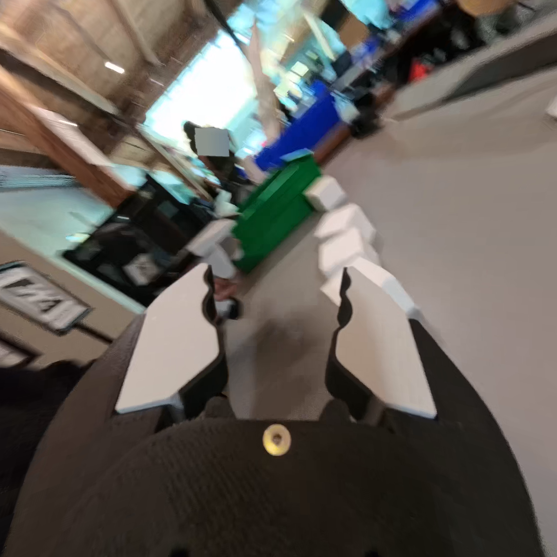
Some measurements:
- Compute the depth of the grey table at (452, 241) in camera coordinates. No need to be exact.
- Estimated at 23 cm.
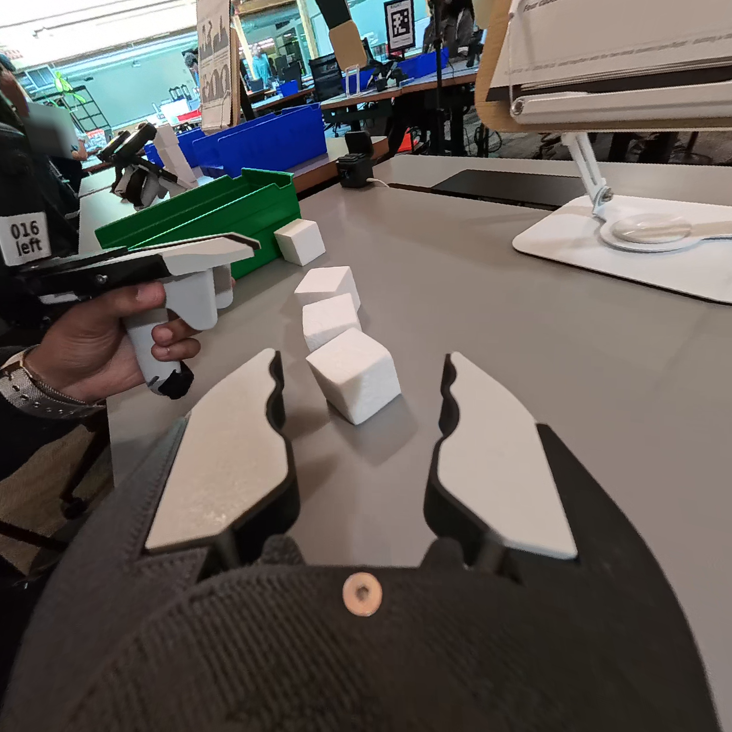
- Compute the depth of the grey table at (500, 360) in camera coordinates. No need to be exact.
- Estimated at 27 cm.
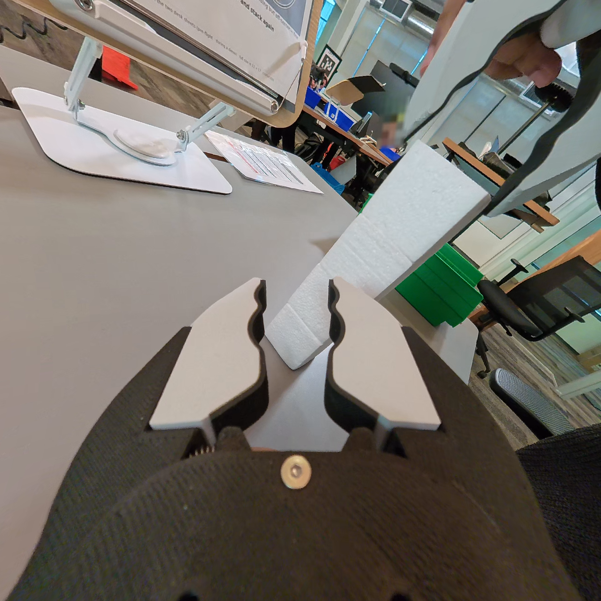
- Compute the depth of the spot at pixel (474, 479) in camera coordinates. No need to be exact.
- Estimated at 5 cm.
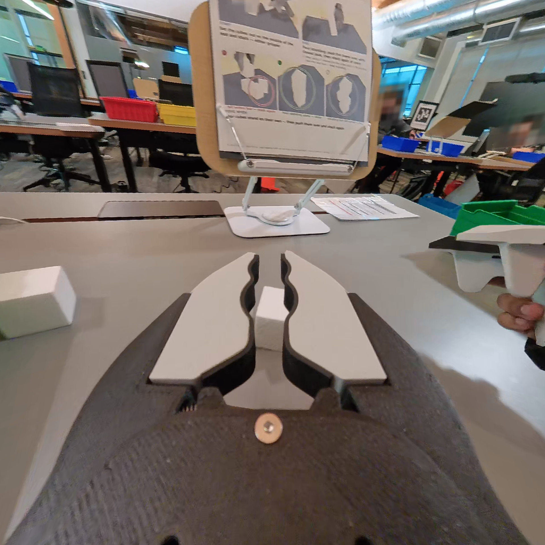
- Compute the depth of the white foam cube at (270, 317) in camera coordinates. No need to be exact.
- Estimated at 22 cm.
